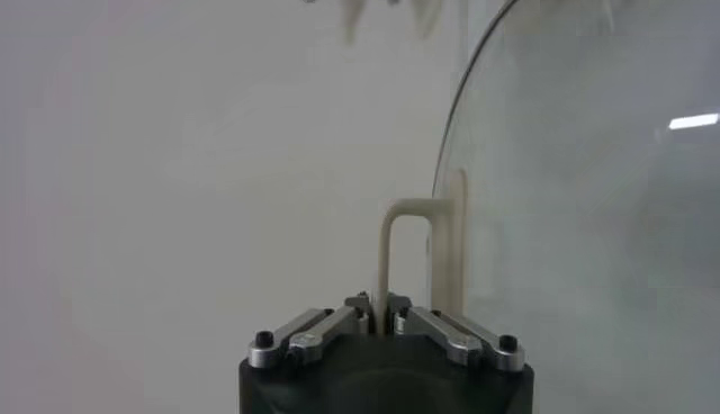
measured depth of pixel 207,239 = 18 in.
depth to pixel 151,269 = 19 in.
pixel 137,273 distance from lens = 19 in.
pixel 194,158 z-depth = 18 in.
Euclidean distance pixel 137,273 to pixel 156,351 = 4 in.
d(pixel 151,269, pixel 181,182) = 5 in.
pixel 207,239–pixel 178,365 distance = 7 in.
estimated depth of pixel 178,365 = 19 in.
